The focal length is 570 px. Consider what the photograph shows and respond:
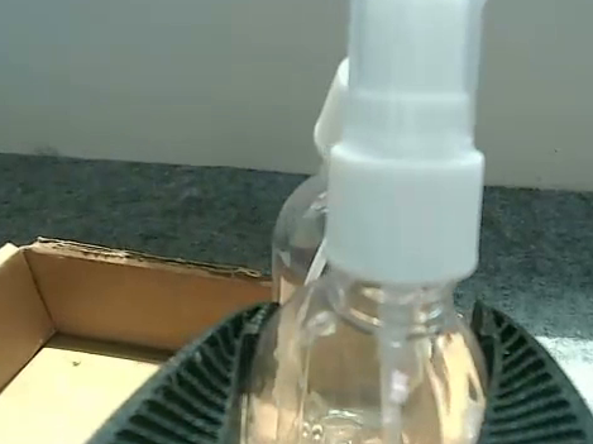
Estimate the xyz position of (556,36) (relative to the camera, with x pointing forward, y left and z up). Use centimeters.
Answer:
(26.0, -12.3, 8.8)

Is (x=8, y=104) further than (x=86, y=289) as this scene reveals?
Yes

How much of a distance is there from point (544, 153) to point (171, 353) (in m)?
0.21

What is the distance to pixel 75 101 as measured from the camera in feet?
1.05

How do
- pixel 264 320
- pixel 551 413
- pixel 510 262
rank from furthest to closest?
1. pixel 510 262
2. pixel 264 320
3. pixel 551 413

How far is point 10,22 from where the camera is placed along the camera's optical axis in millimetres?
300

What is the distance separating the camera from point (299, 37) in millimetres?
280

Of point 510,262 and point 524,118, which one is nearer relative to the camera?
point 510,262

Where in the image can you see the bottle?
[364, 435]

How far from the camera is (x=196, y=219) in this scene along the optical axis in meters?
0.28

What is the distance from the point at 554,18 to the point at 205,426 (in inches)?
9.77

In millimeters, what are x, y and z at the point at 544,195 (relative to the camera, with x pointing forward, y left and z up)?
(297, -133, 14)

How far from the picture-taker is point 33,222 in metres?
0.29

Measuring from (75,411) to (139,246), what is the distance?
0.09 meters

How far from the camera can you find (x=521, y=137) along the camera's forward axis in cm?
29.1

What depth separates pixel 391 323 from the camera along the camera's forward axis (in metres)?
0.10

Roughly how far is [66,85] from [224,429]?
27.1 cm

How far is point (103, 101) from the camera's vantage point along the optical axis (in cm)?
31.6
